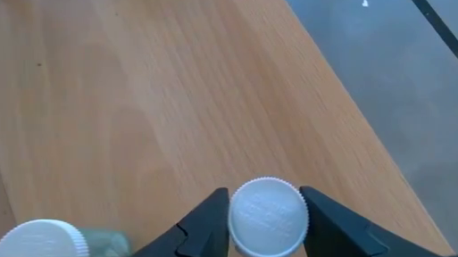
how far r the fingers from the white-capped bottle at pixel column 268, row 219 1.9 centimetres from the fingertips.
